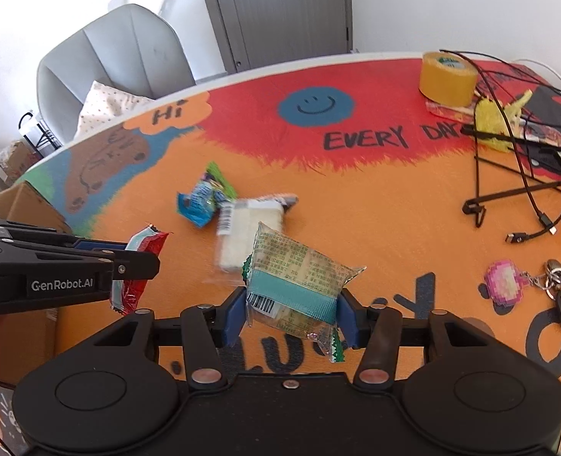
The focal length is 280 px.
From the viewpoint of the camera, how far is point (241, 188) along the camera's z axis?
27.6 centimetres

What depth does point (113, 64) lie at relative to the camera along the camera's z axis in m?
0.659

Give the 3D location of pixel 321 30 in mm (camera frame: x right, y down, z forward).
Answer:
(258, -1291, 1529)

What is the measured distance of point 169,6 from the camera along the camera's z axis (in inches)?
48.32

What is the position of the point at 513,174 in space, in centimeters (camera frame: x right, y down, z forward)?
(25.6, -5.8, 23.3)

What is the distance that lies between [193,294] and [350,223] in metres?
0.145

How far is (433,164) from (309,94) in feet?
0.610

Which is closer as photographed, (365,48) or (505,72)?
(505,72)

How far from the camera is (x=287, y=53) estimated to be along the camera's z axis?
5.445 feet

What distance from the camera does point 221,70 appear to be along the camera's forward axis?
1704 mm

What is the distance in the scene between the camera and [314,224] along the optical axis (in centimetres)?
24.3

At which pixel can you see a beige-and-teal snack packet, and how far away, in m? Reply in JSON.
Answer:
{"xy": [296, 290], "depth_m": 0.131}

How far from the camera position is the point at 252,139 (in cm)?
31.5

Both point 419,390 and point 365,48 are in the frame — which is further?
point 365,48

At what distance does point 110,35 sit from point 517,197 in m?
1.019

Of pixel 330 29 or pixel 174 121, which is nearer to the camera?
pixel 174 121

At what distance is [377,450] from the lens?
0.117ft

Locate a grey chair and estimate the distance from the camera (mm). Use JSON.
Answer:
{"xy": [118, 65], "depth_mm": 669}

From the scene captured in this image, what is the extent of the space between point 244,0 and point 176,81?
105.8 centimetres
